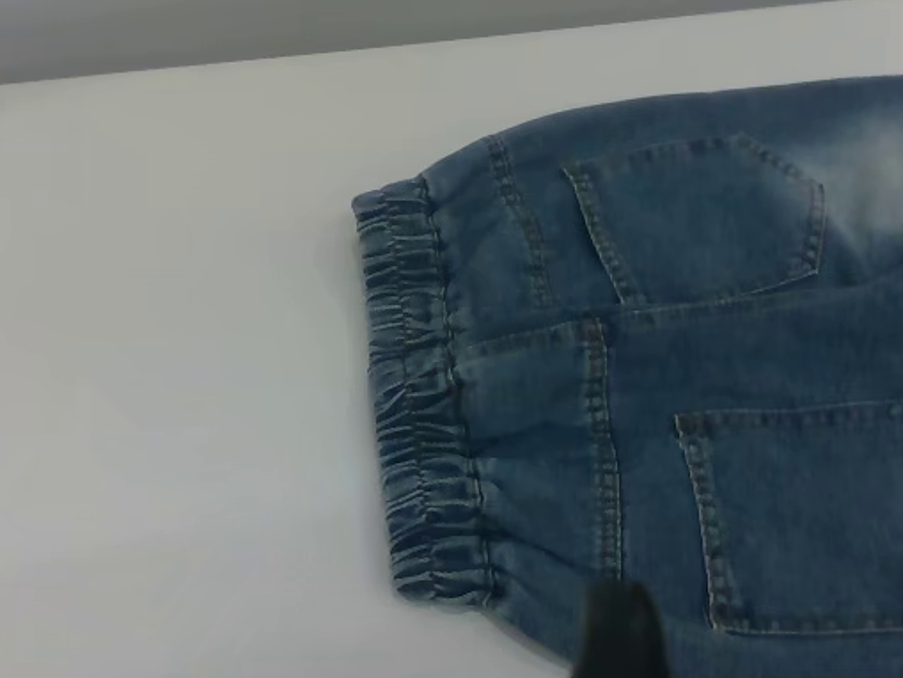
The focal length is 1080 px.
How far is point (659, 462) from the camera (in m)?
0.502
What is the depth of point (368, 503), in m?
0.505
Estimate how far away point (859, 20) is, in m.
0.722
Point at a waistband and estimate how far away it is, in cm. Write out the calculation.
Position in the image: (430, 481)
Opposite edges: (375, 401), (461, 389)
Size in pixels = √((461 - 375)² + (401 - 389)²) = 87 px
Actual size ≈ 4.1 cm
Depth = focal length · actual size / size in pixels = 1080 · 4.1 / 87 = 50.9 cm
